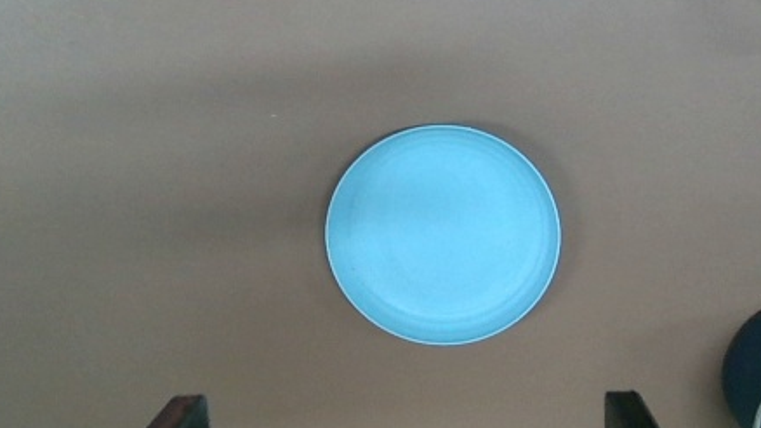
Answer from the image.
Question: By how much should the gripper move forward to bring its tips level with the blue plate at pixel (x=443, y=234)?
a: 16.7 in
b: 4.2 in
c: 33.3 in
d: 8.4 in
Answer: a

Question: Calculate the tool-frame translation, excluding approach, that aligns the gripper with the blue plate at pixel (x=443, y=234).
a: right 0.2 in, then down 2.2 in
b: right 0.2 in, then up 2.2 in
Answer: a

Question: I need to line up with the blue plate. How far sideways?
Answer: right 0.2 in

